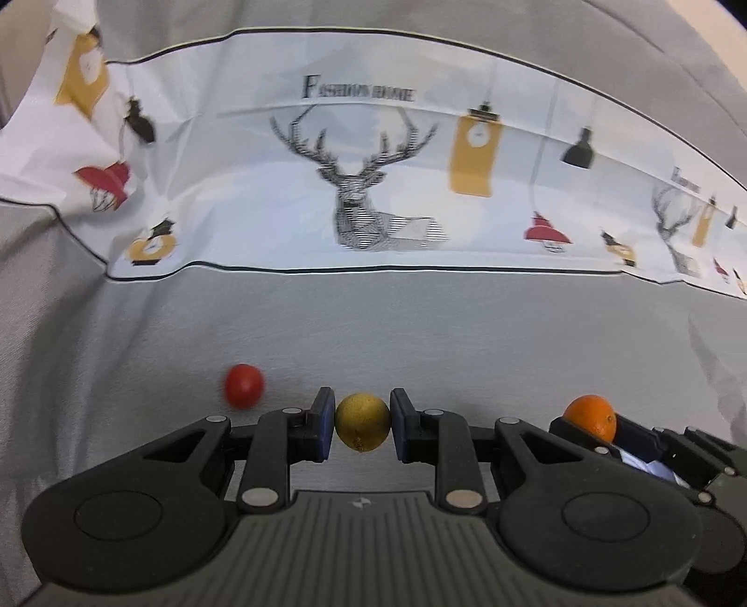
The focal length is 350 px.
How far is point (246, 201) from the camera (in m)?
0.364
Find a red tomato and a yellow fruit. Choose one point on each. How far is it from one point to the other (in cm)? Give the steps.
Red tomato: pixel (244, 386), depth ≈ 23.7 cm
Yellow fruit: pixel (362, 428), depth ≈ 13.4 cm
Offset across the image ≈ 8.7 cm
Depth offset = 23.7 - 13.4 = 10.3 cm
Distance = sqrt(offset across the image^2 + depth offset^2) = sqrt(8.7^2 + 10.3^2) = 13.5 cm
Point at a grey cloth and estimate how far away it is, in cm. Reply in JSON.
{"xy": [419, 336], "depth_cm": 30.8}
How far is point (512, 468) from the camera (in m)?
0.076
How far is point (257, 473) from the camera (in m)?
0.068
